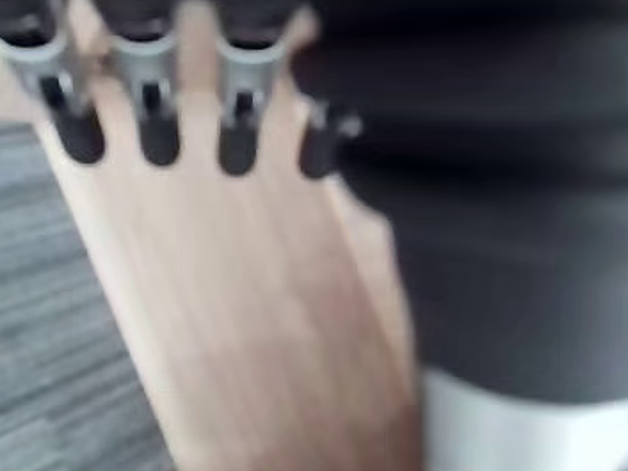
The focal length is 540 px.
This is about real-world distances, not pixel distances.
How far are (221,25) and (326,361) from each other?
66.2cm

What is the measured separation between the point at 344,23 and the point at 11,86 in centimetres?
52.9

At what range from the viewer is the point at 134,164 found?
0.61m

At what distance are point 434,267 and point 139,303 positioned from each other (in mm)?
570

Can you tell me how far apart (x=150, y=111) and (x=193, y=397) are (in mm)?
512

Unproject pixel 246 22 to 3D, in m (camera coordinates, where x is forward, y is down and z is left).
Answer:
(0.093, -0.036, 0.012)

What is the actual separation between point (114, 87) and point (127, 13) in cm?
51.1

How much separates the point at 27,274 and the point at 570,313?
624 mm

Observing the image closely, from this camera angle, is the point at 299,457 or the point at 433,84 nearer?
the point at 433,84

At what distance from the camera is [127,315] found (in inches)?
23.58

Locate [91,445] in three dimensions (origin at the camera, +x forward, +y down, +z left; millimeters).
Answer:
(567, 236, 251)

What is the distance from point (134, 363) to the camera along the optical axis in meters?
0.62

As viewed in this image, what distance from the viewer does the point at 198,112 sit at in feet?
2.25

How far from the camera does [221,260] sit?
2.170ft

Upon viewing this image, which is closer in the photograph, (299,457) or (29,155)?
(29,155)

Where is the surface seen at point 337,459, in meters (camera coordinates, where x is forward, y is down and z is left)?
(0.706, 0.294, -0.030)

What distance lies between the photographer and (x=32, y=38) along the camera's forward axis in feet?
0.35

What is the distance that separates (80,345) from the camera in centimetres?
58.6

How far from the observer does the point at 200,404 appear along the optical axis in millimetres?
602

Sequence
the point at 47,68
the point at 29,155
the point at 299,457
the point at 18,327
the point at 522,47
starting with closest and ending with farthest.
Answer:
the point at 522,47, the point at 47,68, the point at 18,327, the point at 29,155, the point at 299,457

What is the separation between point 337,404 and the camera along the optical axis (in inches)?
28.62

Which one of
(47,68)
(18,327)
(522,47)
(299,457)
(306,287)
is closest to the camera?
(522,47)

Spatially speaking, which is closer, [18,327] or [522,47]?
[522,47]
